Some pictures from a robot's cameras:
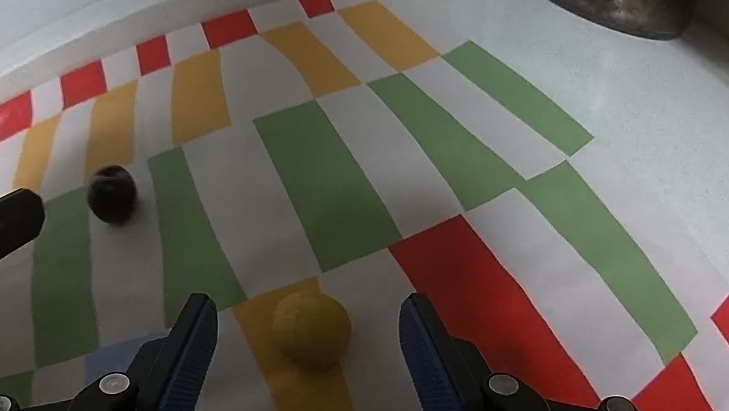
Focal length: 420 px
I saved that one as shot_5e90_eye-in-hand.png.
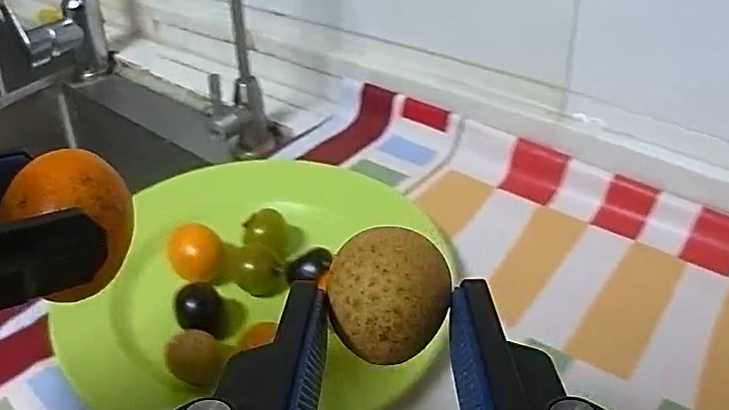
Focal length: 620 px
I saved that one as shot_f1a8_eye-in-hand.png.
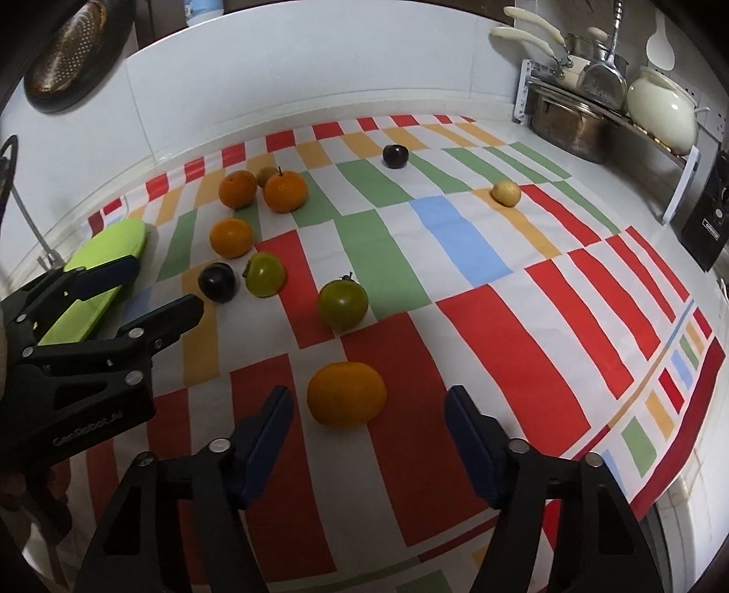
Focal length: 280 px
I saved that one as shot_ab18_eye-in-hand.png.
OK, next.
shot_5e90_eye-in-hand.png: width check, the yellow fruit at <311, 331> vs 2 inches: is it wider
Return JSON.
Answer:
{"value": false}
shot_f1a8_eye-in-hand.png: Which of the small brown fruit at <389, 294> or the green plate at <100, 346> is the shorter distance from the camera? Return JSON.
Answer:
{"value": "small brown fruit"}
